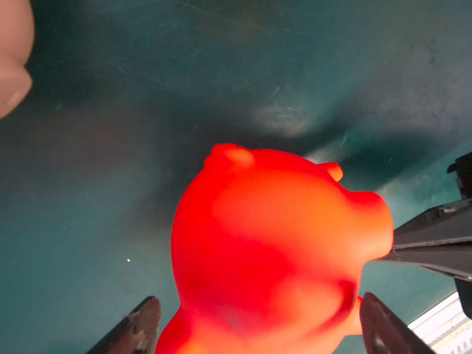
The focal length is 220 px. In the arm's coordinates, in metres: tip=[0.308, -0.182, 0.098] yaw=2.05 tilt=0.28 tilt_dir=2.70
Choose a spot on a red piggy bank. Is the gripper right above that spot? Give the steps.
Red piggy bank: at (276, 238)
Going straight down, the gripper lands at: (258, 289)
Error right in the image: about 0.009 m
Error up in the image: about 0.020 m
Image right, in the arm's axes = (cos(yaw), sin(yaw)) = (cos(2.05), sin(2.05)) = (-0.461, 0.887)
Image up, in the arm's axes = (-sin(yaw), cos(yaw)) = (-0.887, -0.461)
Move = error right * image right + error up * image up = 0.009 * (-0.461, 0.887) + 0.020 * (-0.887, -0.461) = (-0.022, -0.001) m
New position = tip + move = (0.308, -0.182) + (-0.022, -0.001) = (0.286, -0.183) m
Distance to move = sqrt((-0.022)^2 + (-0.001)^2) = 0.022 m
Lined up (within 0.02 m)? 0.022 >= 0.02, so no
